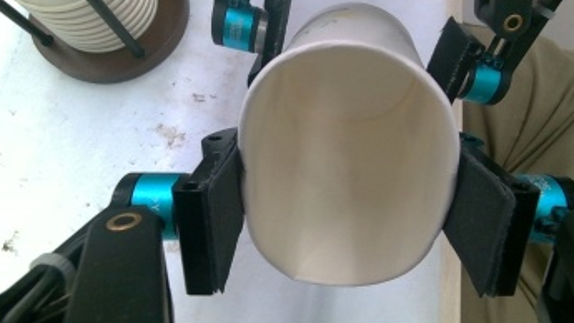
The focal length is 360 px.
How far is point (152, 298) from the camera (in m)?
0.052
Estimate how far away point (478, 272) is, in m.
0.079
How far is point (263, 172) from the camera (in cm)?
10.4
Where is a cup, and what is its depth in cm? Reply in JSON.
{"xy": [348, 145], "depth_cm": 14.5}
